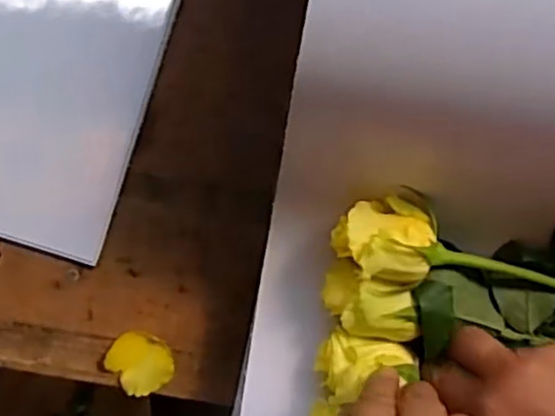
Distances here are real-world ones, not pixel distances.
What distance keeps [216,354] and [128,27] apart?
0.203 metres

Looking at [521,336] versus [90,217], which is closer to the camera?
[521,336]

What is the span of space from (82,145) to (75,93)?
0.032 meters

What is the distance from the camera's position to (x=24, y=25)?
0.408 m

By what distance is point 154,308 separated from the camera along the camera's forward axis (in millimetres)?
423

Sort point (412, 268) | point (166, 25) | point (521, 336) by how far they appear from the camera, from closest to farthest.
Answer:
point (412, 268) → point (521, 336) → point (166, 25)

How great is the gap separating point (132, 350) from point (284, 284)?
11.6cm

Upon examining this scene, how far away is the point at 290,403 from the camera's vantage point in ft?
1.202

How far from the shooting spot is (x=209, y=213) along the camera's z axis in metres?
0.423

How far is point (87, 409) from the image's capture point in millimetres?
1259

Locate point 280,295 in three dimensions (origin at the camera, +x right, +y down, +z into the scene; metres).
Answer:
(0.001, 0.045, 0.363)

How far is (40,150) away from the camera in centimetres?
41.5

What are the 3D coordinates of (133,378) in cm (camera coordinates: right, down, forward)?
(-8.7, 10.3, 41.9)

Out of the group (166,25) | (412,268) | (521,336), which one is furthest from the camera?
(166,25)

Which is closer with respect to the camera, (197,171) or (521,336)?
(521,336)

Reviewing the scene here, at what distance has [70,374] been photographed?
42.0 centimetres

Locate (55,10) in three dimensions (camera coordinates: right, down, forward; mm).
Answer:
(-132, -118, 408)

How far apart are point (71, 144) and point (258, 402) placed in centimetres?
18.7

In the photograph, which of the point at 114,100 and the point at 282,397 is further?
the point at 114,100

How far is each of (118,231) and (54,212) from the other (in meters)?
0.040

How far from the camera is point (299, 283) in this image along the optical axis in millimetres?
360

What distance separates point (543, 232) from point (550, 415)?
89 mm

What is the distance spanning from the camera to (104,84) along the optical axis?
1.354 feet
